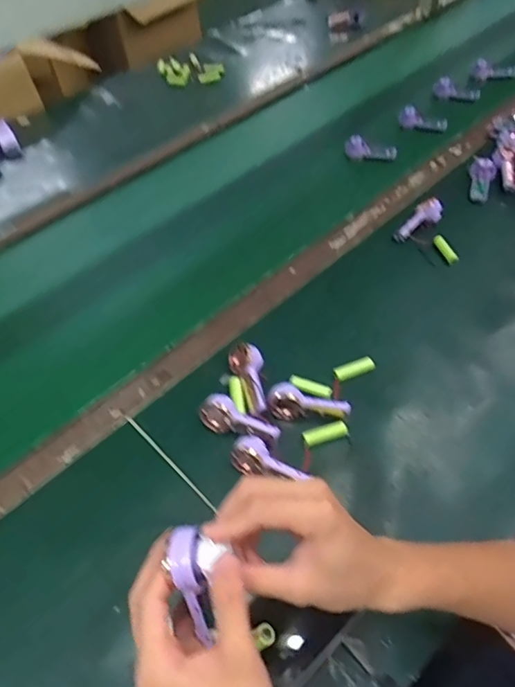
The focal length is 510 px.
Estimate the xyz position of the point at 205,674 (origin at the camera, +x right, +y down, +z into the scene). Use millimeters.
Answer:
(-30, 191, 291)

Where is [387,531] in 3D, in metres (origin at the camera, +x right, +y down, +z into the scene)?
(0.135, 0.194, 0.522)

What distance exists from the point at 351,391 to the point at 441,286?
0.750 ft

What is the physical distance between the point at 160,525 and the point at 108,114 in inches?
38.03

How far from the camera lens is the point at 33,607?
49.7 cm

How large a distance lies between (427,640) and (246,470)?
232 mm

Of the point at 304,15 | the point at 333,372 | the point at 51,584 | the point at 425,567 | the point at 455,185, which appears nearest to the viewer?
the point at 425,567

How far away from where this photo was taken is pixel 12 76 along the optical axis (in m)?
1.161

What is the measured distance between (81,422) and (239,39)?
1.278 m

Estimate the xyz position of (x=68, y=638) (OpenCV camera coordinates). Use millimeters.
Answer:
(-179, 279, 479)

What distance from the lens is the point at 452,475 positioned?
0.549 m

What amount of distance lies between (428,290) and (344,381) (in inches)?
7.85

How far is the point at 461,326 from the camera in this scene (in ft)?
2.219

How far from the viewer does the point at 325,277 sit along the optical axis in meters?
0.755

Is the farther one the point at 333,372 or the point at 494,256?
the point at 494,256

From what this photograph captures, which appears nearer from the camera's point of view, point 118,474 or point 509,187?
point 118,474

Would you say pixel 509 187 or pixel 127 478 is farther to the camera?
pixel 509 187

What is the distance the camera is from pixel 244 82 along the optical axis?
1194mm

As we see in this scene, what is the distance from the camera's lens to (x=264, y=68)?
47.56 inches

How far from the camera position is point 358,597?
34.0cm

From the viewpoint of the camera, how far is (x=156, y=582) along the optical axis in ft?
1.068

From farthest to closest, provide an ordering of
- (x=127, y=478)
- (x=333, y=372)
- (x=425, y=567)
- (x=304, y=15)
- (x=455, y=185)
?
1. (x=304, y=15)
2. (x=455, y=185)
3. (x=333, y=372)
4. (x=127, y=478)
5. (x=425, y=567)

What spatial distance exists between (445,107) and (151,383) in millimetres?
816
